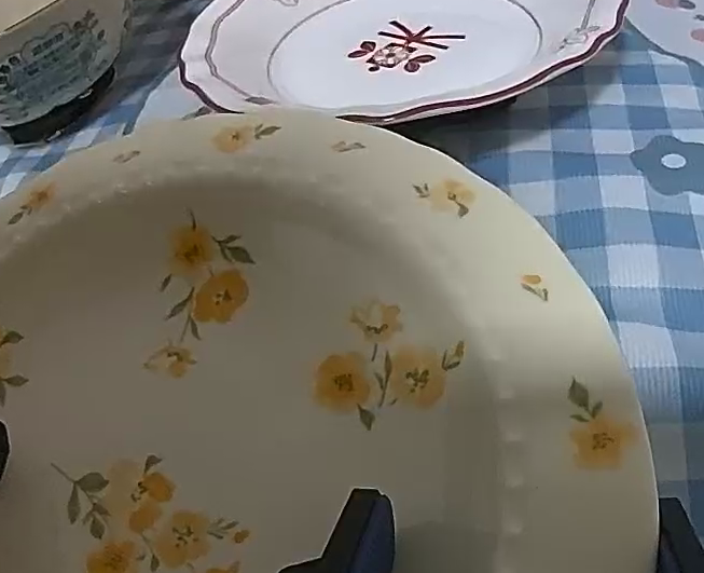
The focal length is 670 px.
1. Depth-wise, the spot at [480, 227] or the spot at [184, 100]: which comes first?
The spot at [480, 227].
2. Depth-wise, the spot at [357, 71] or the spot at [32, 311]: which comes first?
The spot at [32, 311].
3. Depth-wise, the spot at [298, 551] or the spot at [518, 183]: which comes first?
The spot at [298, 551].
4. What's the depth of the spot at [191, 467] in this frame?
15.0 cm.
